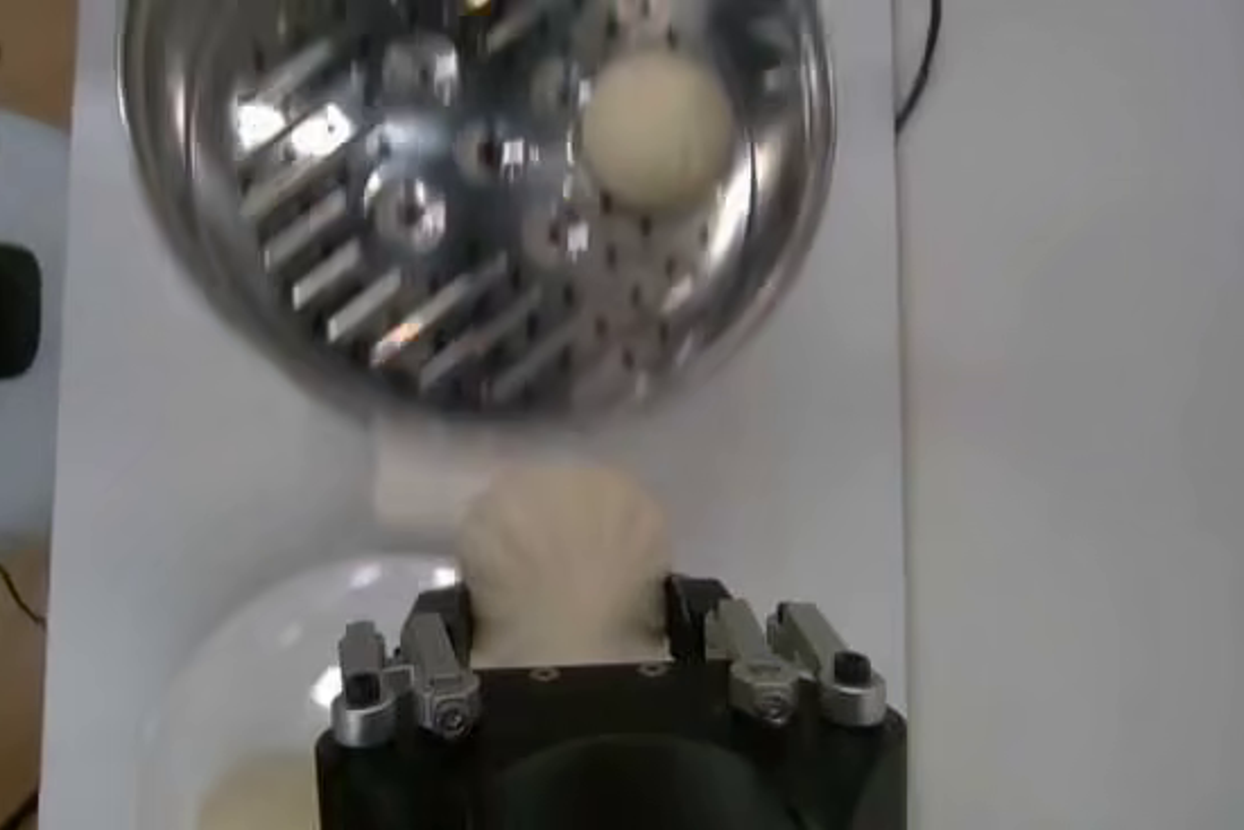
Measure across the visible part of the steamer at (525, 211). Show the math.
Physical size ≈ 28.8 cm
Edge pixels: (154, 211), (819, 211)
Apparent size = 819 − 154 = 665 px
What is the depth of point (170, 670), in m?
0.47
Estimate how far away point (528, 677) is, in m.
0.16
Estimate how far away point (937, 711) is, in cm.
54.2
